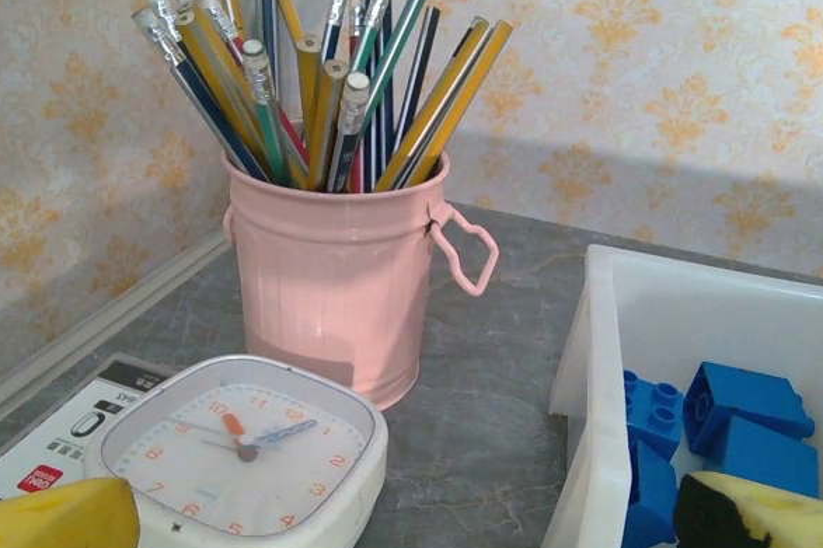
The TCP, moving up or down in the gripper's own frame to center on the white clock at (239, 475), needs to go 61mm down.
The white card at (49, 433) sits 201mm from the gripper's fingertips.
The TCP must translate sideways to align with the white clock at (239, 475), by 54mm left.
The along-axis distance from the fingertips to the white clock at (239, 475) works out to 71mm.
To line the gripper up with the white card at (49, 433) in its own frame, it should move 147mm left and 78mm down.
